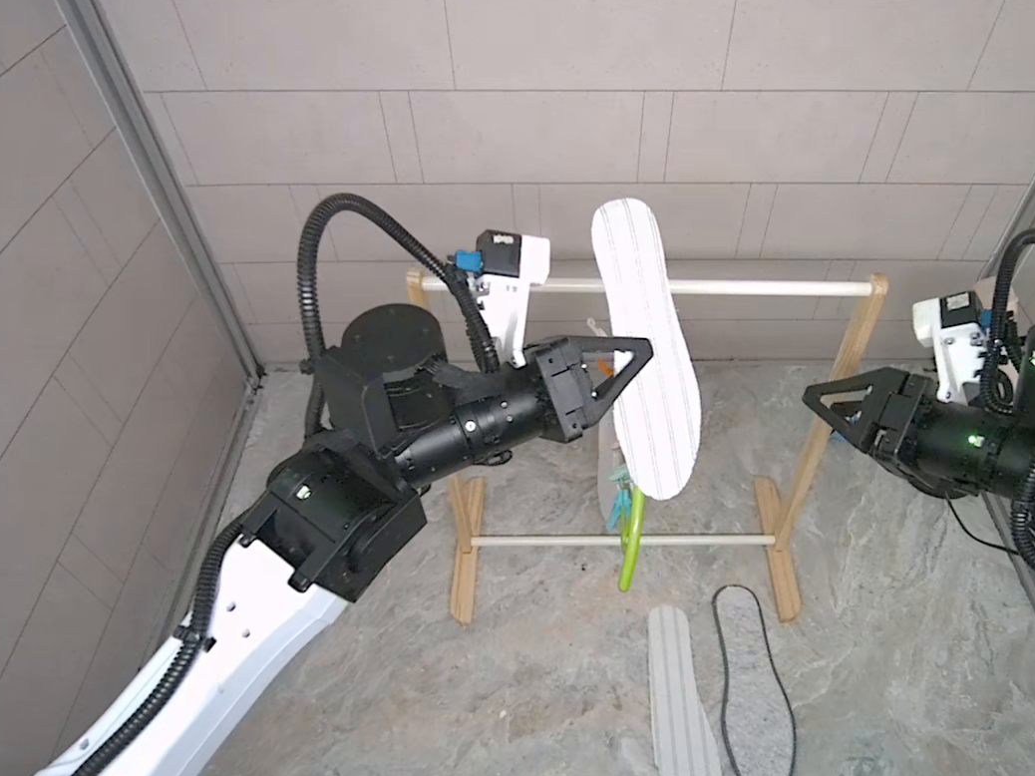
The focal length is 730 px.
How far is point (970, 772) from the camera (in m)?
0.819
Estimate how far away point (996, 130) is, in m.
0.955
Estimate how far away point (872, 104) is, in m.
0.935
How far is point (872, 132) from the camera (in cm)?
96.5
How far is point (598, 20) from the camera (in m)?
0.853
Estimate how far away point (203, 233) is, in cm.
105.9
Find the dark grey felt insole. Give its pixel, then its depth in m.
(760, 717), 0.853 m
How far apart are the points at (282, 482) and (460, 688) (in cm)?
52.5
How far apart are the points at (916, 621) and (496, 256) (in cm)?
76.1
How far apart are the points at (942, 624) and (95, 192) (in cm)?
115.5
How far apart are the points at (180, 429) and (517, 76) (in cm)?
68.5
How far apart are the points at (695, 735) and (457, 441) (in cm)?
55.1
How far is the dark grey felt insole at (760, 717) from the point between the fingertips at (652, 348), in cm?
53.1
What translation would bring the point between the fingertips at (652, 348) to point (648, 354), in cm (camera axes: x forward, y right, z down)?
-0.5, -0.3, 0.5
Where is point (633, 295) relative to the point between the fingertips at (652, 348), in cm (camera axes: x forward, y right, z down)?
-0.4, -1.4, -3.8
